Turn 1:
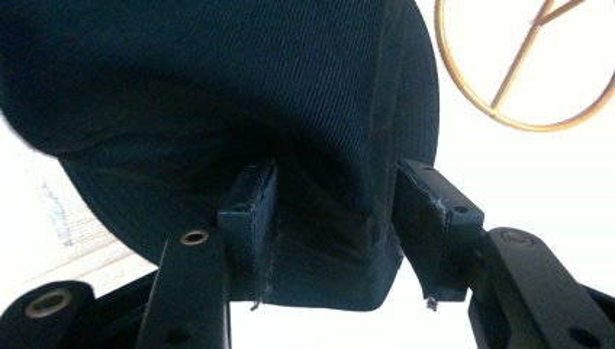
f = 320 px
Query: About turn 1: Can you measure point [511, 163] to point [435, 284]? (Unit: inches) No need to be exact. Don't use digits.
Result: eight inches
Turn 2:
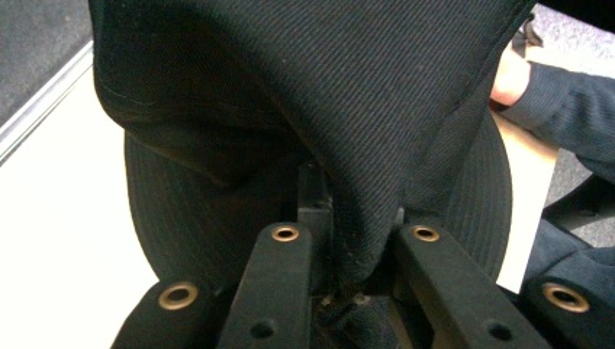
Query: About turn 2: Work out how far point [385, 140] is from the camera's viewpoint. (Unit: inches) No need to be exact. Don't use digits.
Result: three inches
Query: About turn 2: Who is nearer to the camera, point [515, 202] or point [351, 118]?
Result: point [351, 118]
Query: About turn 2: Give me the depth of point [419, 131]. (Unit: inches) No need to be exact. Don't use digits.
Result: three inches
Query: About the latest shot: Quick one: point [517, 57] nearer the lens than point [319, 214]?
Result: no
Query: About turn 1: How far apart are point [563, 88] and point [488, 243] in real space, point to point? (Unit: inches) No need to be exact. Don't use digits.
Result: nine inches
